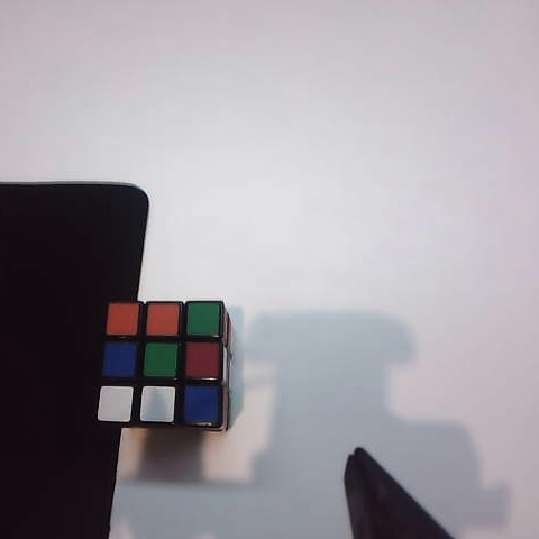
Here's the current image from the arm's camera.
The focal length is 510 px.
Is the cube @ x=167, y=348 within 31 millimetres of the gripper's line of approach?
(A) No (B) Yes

A

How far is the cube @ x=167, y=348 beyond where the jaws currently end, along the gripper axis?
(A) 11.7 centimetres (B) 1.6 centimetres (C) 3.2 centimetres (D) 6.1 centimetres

A

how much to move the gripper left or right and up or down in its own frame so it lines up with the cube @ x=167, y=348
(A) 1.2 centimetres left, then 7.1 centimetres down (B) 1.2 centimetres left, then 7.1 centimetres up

A

